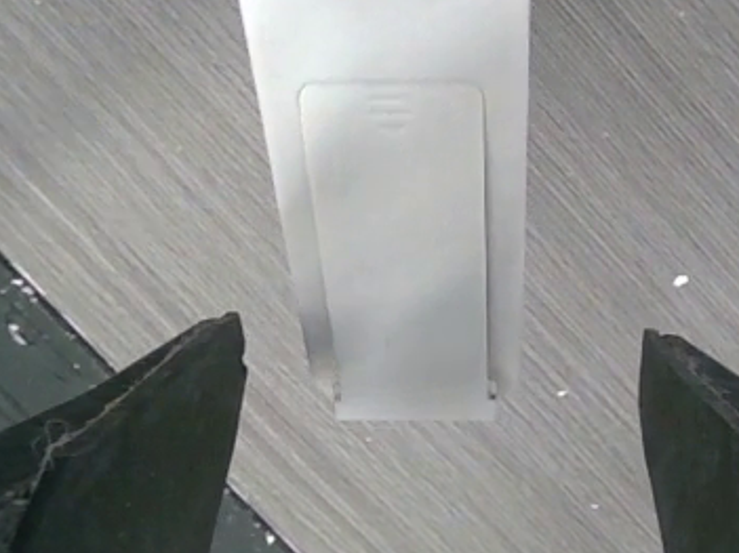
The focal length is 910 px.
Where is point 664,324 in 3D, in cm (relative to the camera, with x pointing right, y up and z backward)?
(11.1, -1.8, -33.4)

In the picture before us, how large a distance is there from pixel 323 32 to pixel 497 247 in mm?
40

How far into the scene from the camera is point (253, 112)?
0.339 m

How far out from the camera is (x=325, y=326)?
0.470 feet

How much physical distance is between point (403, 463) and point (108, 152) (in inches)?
6.51

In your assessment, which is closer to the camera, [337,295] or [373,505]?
[337,295]

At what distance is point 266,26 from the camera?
0.112m

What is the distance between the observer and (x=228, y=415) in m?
0.148

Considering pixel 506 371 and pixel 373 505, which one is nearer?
pixel 506 371

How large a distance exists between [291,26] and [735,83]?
0.800ft

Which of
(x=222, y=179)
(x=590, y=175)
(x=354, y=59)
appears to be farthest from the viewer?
(x=222, y=179)

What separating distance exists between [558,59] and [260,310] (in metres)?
0.147

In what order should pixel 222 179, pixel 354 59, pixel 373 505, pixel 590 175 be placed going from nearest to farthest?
pixel 354 59, pixel 590 175, pixel 222 179, pixel 373 505

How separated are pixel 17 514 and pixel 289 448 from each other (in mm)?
297

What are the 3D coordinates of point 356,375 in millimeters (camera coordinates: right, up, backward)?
(-2, -16, -149)

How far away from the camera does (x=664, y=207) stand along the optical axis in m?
0.323

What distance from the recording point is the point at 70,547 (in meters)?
0.089

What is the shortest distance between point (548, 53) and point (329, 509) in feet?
0.656

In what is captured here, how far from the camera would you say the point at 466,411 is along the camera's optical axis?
151 mm

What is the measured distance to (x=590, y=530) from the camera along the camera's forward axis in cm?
36.0

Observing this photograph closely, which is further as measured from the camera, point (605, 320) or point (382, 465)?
point (382, 465)

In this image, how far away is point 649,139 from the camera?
318 millimetres

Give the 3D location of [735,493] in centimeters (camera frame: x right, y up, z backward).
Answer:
(4.1, -2.4, -9.8)
